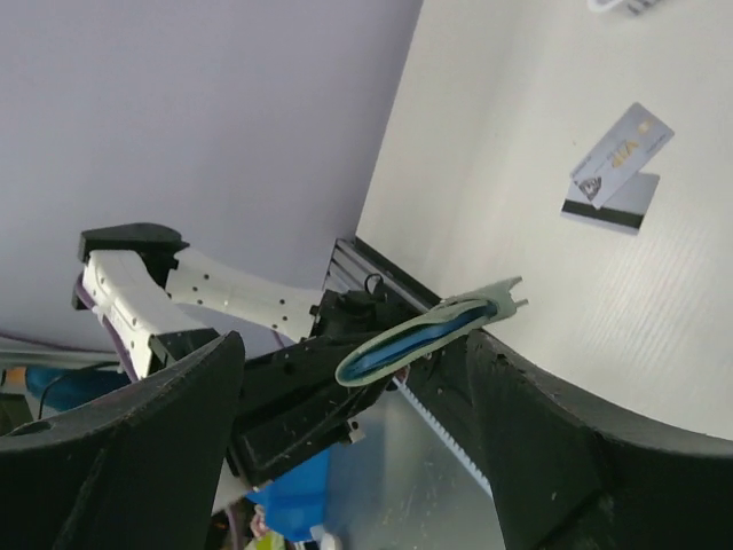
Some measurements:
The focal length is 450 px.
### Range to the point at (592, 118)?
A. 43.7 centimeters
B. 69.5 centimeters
A.

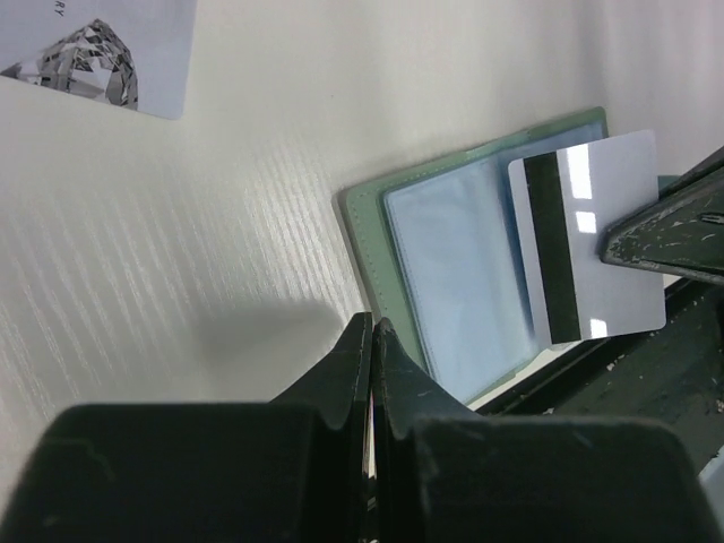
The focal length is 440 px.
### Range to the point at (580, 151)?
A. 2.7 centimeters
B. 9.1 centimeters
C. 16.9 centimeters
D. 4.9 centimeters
C.

